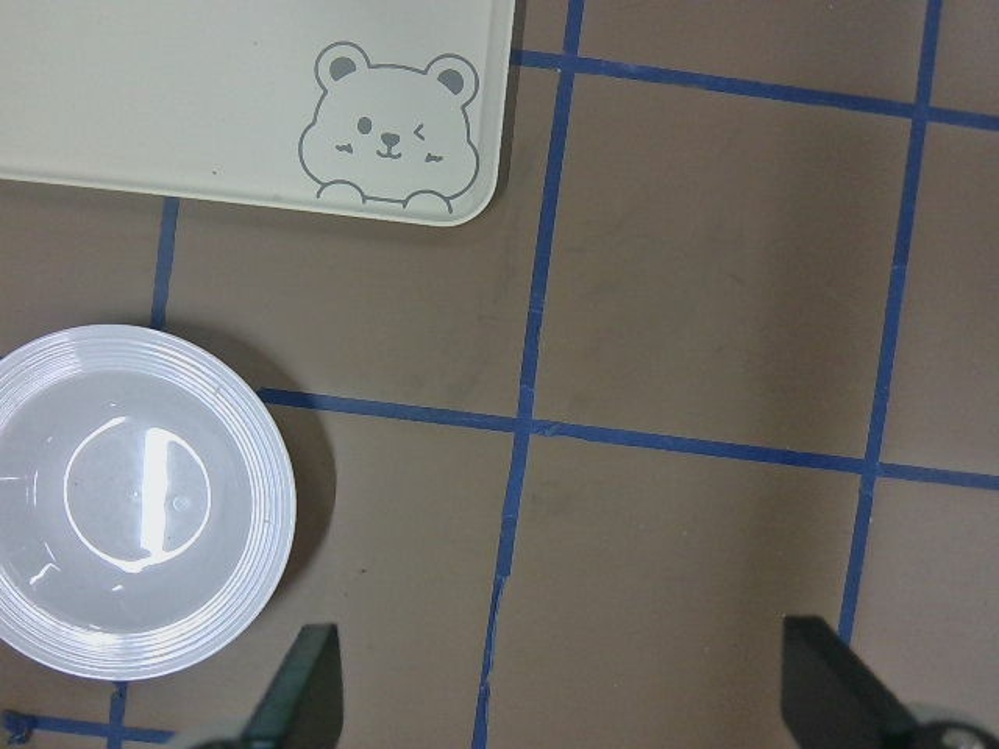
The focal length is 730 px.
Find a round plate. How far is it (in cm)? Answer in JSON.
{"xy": [147, 482], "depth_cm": 47.6}
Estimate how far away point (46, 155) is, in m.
0.466
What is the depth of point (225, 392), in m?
0.447
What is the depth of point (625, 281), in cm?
48.2
